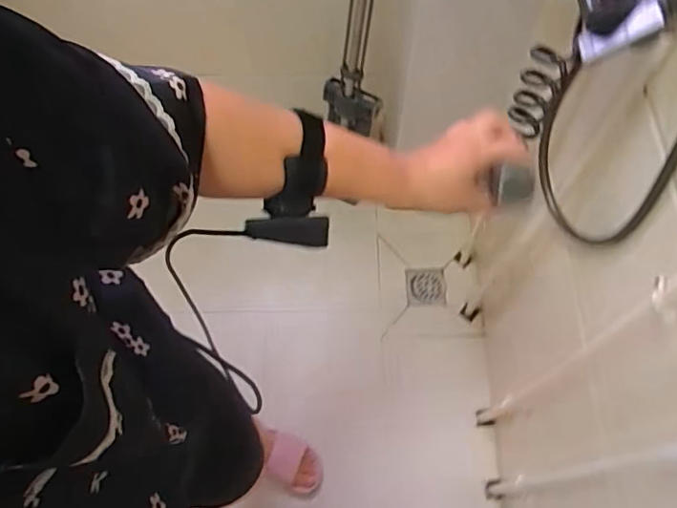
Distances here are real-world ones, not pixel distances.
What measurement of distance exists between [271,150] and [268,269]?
104.8 cm

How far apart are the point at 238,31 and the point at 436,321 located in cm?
87.7

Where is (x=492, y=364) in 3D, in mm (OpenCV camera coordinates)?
(381, 274, 1389)

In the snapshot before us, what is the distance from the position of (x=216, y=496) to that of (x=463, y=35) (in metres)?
0.919

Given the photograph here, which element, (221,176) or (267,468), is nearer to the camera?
(221,176)

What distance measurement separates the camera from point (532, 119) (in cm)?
77.9

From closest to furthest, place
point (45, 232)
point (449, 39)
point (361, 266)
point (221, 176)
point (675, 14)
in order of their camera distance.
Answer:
point (45, 232), point (221, 176), point (675, 14), point (449, 39), point (361, 266)

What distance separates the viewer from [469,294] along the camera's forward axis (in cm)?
147.9

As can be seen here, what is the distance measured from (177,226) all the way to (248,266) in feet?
3.596

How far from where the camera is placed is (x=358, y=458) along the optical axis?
1358mm

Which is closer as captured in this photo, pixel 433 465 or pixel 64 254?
pixel 64 254

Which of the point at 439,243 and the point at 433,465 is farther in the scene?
the point at 439,243

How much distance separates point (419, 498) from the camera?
1300 millimetres

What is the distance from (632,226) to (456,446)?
79.8 centimetres

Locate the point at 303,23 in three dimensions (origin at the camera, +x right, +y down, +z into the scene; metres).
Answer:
(-0.084, -0.546, 1.326)

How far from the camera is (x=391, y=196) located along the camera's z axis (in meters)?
0.474

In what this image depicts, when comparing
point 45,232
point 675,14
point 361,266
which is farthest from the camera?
point 361,266

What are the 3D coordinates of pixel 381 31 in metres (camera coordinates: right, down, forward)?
(0.089, -0.462, 1.166)

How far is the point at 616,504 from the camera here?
2.357 feet

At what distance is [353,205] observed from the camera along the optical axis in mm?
1569

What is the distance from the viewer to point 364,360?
1.434m

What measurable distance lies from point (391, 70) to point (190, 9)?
1.631ft

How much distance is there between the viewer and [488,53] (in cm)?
109.0
